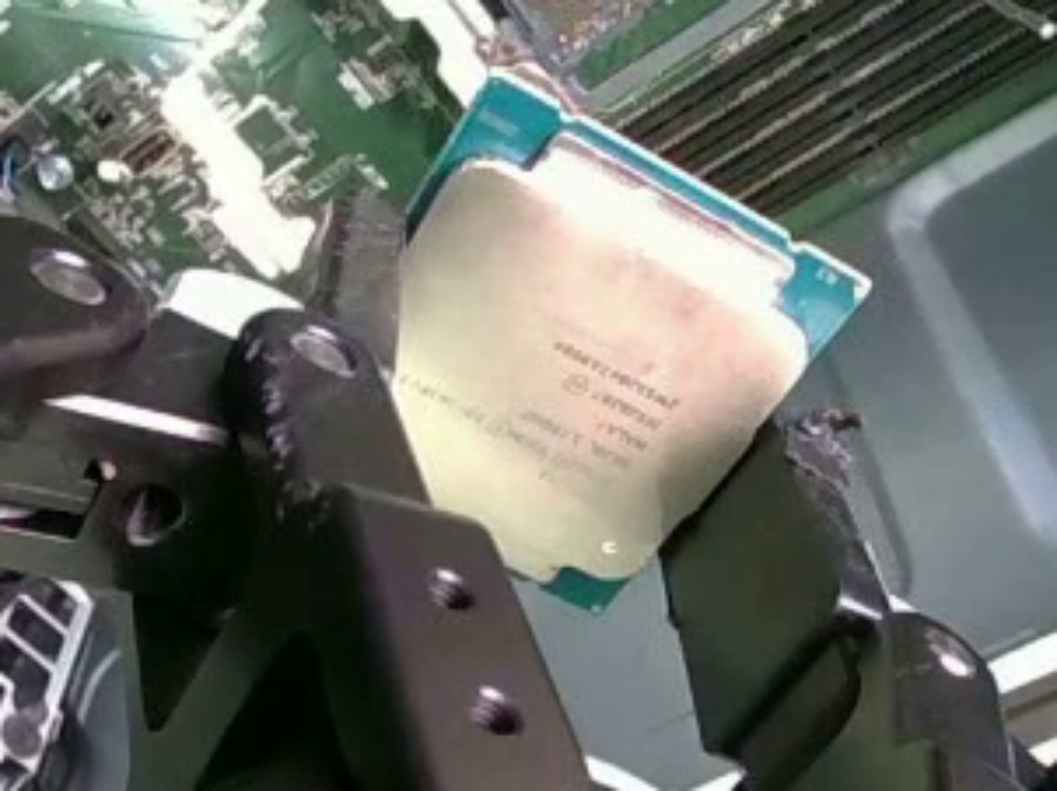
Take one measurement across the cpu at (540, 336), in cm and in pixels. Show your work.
Actual size ≈ 4.2 cm
Opposite edges: (404, 258), (743, 454)
Size in pixels = √((743 - 404)² + (454 - 258)²) = 392 px
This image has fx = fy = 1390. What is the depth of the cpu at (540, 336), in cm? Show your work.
Depth = focal length × actual size / size in pixels = 1390 × 4.2 / 392 = 14.9 cm
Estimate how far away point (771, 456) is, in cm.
14.4
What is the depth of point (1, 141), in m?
0.309
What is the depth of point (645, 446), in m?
0.149
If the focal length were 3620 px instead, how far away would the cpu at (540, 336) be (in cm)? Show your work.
Depth = focal length × actual size / size in pixels = 3620 × 4.2 / 392 = 38.8 cm
